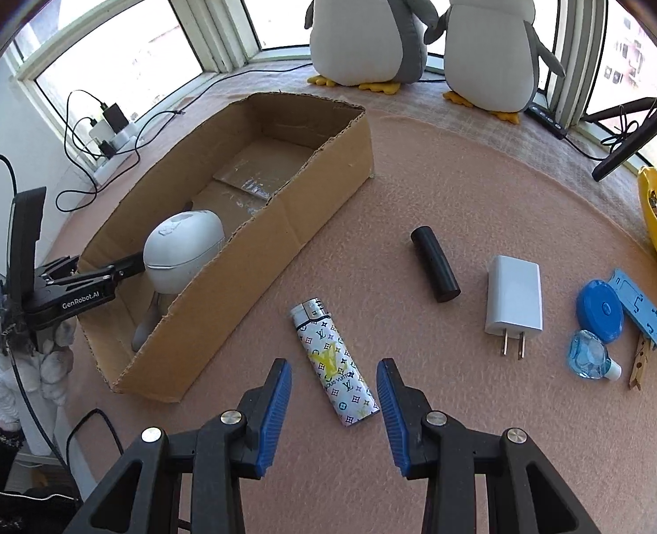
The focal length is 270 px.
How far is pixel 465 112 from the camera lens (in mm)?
275

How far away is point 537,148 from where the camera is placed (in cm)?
22.9

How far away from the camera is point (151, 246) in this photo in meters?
0.15

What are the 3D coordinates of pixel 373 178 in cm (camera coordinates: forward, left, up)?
(23.2, -3.9, 7.9)

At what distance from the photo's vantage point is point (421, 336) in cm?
15.9

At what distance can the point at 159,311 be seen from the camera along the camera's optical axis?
197 millimetres

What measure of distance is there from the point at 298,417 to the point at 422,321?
0.10 meters

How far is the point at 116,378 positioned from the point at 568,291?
322 mm

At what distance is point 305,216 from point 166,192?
170 mm

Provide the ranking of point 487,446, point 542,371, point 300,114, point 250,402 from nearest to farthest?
1. point 487,446
2. point 250,402
3. point 542,371
4. point 300,114

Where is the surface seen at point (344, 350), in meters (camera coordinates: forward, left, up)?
(0.156, -0.010, -0.049)

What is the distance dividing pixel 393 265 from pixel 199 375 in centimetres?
16.0

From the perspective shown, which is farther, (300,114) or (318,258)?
(300,114)

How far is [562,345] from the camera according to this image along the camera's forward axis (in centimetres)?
13.2

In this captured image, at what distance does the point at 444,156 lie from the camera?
9.23 inches

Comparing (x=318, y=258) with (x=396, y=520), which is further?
(x=318, y=258)

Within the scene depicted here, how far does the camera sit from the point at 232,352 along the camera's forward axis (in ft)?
0.58

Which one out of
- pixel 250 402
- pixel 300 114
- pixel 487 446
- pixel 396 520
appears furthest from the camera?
pixel 300 114

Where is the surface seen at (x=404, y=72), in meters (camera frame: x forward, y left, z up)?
(0.295, -0.100, 0.269)

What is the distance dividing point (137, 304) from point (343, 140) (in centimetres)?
22.9

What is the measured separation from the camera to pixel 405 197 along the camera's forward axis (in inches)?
8.48

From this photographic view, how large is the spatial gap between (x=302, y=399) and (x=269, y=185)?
0.611ft

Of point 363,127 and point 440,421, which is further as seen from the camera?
point 363,127
